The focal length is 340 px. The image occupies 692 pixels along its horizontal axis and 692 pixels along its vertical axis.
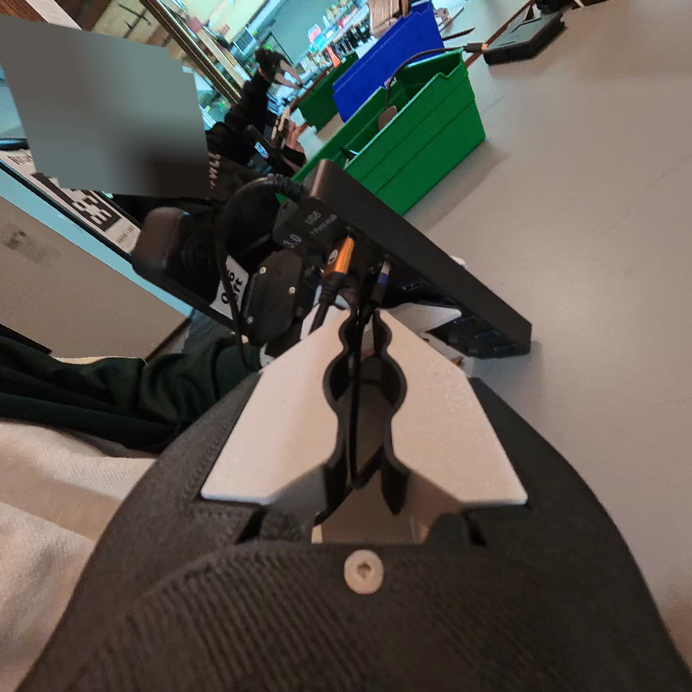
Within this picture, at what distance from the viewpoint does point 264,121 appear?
1029 mm

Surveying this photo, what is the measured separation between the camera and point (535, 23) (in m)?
0.47

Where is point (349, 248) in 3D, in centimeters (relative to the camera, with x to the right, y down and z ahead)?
(0.3, -4.3, 14.6)

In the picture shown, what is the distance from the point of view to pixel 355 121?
1.796ft

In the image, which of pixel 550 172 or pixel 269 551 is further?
pixel 550 172

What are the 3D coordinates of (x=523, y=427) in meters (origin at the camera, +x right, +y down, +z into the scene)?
(0.042, 0.019, 0.077)

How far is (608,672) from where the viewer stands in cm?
4.0

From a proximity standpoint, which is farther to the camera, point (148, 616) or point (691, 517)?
point (691, 517)

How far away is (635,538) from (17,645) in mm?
330

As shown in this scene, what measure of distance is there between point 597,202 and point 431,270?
0.641 feet

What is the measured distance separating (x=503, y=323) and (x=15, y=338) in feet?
5.31

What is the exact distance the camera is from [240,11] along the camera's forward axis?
4.92 meters

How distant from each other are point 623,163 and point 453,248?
0.15 metres

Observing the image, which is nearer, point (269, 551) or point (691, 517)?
point (269, 551)

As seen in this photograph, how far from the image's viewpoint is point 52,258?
3562 millimetres

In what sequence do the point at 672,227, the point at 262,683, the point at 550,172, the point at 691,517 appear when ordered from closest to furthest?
1. the point at 262,683
2. the point at 691,517
3. the point at 672,227
4. the point at 550,172

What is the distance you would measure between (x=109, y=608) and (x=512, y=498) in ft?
0.22

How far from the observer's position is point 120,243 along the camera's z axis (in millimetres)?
813

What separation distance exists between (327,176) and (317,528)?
9.57 inches

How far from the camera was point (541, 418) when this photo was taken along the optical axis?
193 mm

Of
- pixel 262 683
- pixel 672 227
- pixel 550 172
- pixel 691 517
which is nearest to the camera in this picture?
pixel 262 683

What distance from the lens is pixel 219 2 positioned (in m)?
4.85

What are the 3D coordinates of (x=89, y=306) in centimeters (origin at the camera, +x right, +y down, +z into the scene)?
(-275.0, -44.5, 382.1)
